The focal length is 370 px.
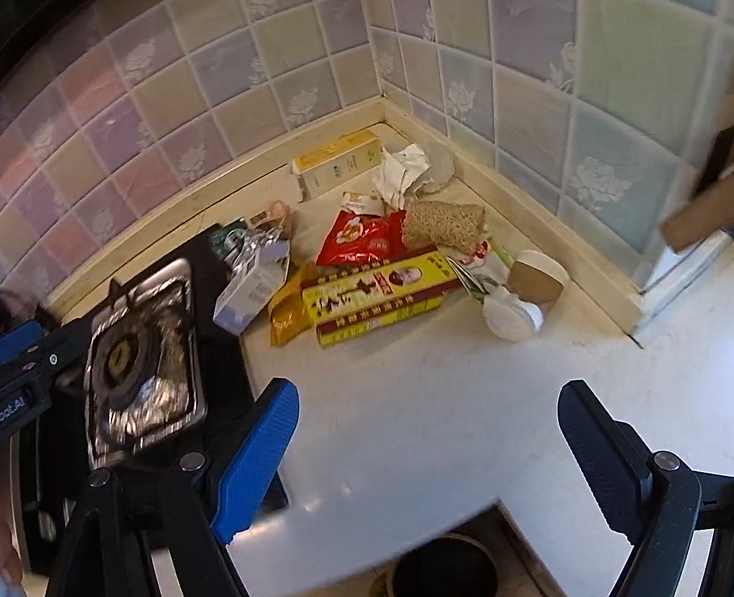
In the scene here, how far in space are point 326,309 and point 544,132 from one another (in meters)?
0.288

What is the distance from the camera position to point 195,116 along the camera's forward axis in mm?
528

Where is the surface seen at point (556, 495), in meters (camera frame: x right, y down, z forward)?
(0.163, 0.181, 0.271)

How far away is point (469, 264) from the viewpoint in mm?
415

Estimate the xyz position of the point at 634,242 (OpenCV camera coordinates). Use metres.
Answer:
(0.247, -0.053, 0.280)

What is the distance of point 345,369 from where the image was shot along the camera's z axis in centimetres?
40.2

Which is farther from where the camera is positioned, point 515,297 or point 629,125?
point 515,297

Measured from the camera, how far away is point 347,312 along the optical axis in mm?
376

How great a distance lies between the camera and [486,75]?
35.2cm

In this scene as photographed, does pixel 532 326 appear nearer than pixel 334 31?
Yes

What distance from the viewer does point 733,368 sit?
262 millimetres

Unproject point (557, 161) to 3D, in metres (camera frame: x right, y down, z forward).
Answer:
(0.191, -0.141, 0.326)

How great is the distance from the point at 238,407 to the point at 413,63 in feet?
1.703

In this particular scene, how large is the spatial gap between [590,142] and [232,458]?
1.151 ft

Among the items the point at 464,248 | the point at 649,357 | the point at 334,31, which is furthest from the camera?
the point at 334,31

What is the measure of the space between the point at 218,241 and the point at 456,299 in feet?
1.166

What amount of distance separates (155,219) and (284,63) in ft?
1.185

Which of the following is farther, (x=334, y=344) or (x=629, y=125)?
(x=334, y=344)

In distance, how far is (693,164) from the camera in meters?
0.179

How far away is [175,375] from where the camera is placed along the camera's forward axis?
0.431 m

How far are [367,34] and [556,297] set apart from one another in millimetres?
537

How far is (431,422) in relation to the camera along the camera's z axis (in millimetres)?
345

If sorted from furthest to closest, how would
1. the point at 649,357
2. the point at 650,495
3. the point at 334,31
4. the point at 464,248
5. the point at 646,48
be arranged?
the point at 334,31 → the point at 464,248 → the point at 649,357 → the point at 646,48 → the point at 650,495
